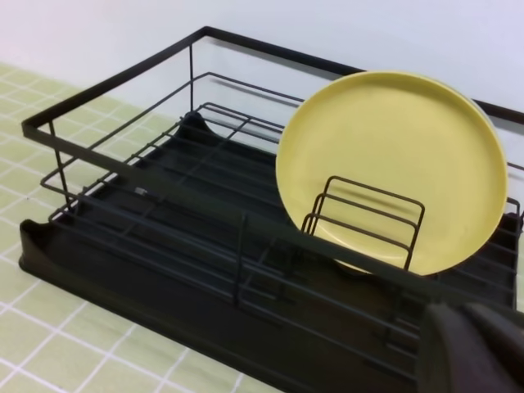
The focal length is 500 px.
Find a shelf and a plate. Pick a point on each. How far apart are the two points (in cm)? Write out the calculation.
Shelf: pixel (156, 237), depth ≈ 47.3 cm
Plate: pixel (392, 170), depth ≈ 43.3 cm
Offset in the image plane ≈ 22.1 cm
Depth offset = 47.3 − 43.3 = 4.0 cm
Distance = √(offset in the image plane² + depth offset²) = √(22.1² + 4.0²) = 22.5 cm
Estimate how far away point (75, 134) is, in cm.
64.6
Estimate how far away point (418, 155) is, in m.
0.42
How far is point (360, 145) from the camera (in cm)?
43.3
